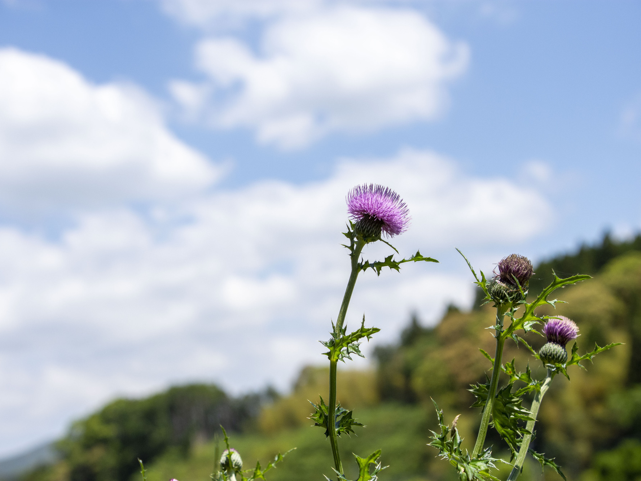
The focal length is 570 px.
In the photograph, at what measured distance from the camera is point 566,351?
2826 millimetres

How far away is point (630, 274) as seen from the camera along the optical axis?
166 feet

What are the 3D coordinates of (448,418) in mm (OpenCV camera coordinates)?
(12200, 16952, 54653)

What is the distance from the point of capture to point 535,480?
113 ft

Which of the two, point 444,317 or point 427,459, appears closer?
point 427,459

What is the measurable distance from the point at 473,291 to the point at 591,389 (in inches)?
651

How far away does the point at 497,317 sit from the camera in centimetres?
222

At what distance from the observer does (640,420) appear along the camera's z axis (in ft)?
121

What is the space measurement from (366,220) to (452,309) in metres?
63.3

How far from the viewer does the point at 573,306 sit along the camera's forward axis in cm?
4481

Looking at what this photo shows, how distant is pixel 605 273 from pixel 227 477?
193 ft

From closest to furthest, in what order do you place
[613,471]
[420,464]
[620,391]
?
[613,471] < [620,391] < [420,464]

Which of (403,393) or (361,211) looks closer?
(361,211)

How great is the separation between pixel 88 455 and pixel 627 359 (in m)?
67.7

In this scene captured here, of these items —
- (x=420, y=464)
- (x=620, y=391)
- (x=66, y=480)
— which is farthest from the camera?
(x=66, y=480)

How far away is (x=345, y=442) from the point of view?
210 feet

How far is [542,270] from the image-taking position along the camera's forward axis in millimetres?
54440

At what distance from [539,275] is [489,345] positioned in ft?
44.3

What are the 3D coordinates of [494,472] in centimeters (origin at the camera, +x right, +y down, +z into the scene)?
(619, 826, 2041)

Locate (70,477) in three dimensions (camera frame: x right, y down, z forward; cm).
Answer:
(-3378, 3203, 7635)

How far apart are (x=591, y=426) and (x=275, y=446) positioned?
125 feet

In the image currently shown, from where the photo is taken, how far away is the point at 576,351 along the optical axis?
2649 mm
